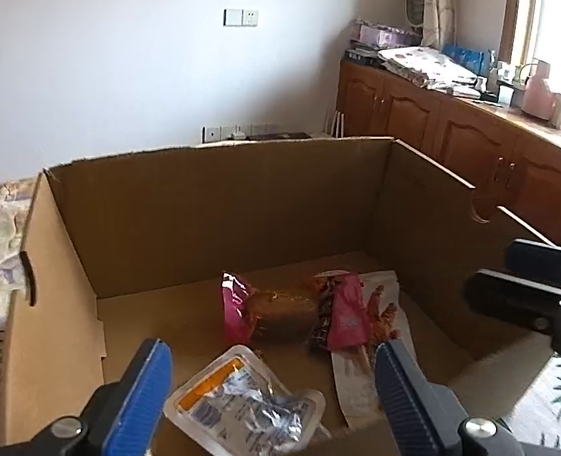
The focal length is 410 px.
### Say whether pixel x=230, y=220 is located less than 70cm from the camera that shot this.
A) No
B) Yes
B

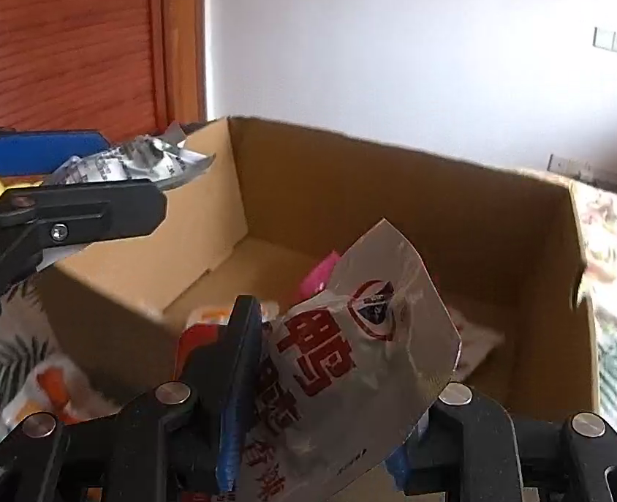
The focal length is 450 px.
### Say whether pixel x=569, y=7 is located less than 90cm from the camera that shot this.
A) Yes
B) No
B

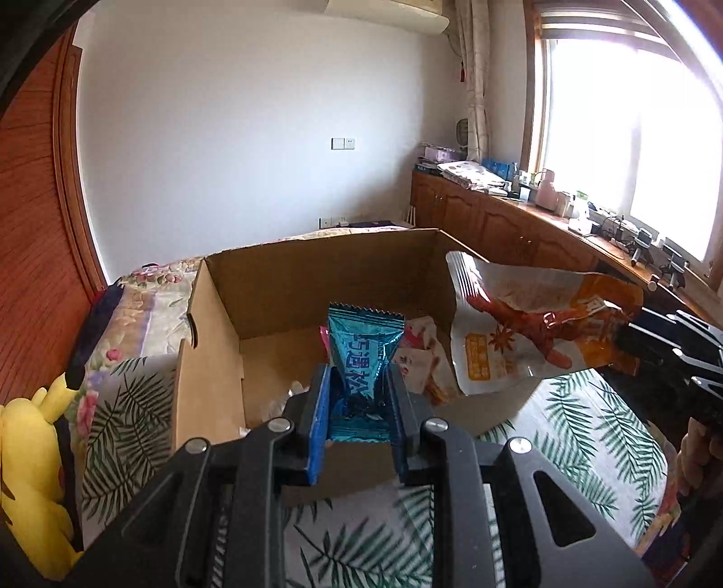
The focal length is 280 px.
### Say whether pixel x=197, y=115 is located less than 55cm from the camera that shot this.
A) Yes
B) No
B

